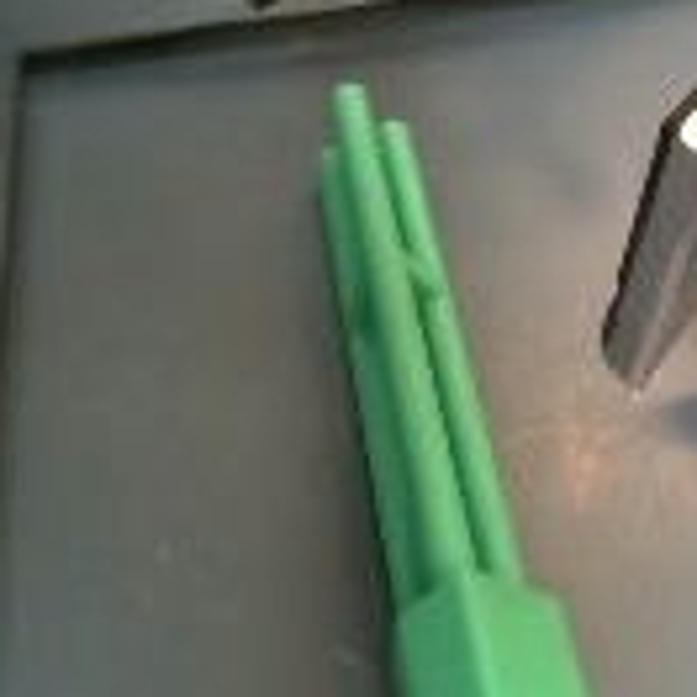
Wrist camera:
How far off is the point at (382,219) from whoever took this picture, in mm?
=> 227
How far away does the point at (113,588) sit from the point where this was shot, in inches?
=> 8
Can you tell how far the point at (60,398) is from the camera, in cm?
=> 24
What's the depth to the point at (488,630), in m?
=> 0.17
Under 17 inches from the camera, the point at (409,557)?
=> Yep.
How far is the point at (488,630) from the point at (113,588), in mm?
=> 99
